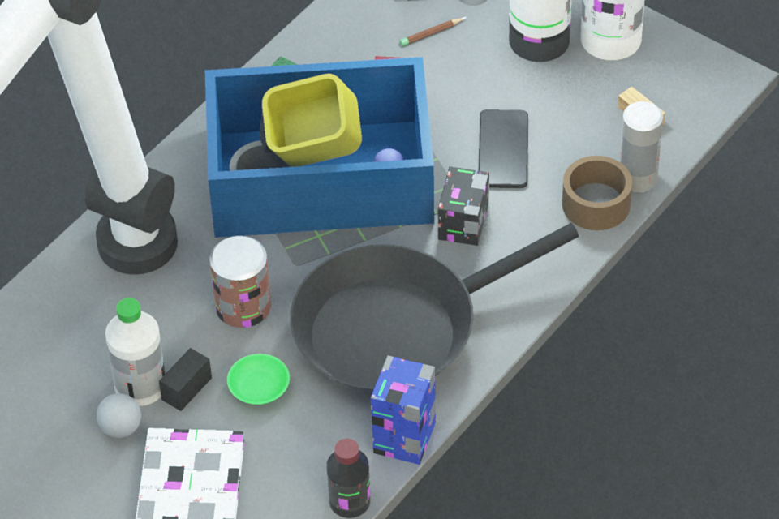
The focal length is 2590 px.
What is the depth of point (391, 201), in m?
3.50
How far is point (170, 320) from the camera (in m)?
3.44
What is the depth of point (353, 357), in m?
3.39
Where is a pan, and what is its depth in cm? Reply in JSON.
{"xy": [393, 308], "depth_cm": 344.3}
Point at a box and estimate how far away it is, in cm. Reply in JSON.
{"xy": [463, 206], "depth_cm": 347.1}
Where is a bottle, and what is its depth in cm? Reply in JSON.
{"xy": [348, 479], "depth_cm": 317.6}
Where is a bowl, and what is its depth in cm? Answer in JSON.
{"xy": [258, 379], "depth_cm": 337.4}
